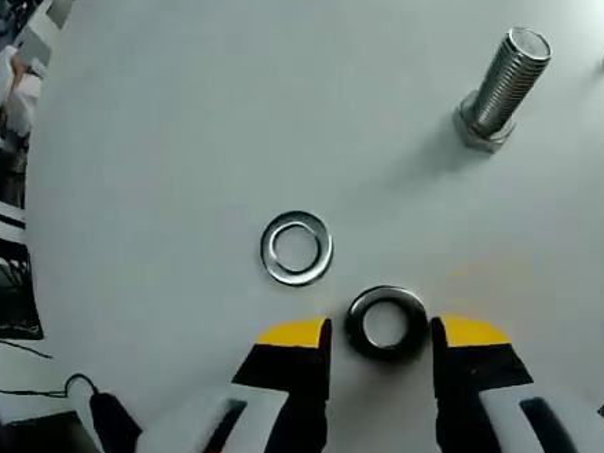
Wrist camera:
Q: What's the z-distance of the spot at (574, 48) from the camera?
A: roughly 10.8 centimetres
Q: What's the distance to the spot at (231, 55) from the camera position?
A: roughly 17.7 centimetres
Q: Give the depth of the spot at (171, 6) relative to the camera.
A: roughly 22.2 centimetres
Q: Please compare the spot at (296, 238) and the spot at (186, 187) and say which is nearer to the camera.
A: the spot at (296, 238)
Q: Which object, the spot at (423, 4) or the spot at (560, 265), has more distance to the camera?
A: the spot at (423, 4)
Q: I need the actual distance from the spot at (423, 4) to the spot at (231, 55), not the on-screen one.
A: roughly 14.0 centimetres
